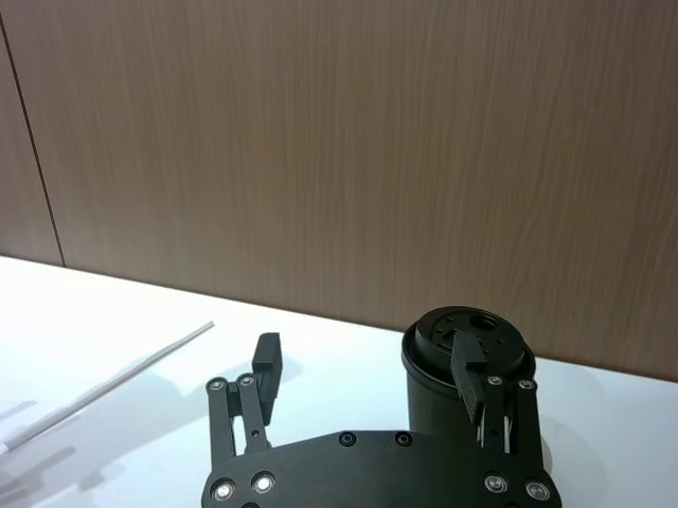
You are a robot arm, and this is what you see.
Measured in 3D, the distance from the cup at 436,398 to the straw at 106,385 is 12.2 in.
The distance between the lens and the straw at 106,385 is 15.2 in.
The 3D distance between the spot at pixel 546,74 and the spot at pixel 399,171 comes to 5.9 in.
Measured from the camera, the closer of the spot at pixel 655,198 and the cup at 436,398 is the cup at 436,398.
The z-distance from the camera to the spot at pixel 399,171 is 16.3 in.
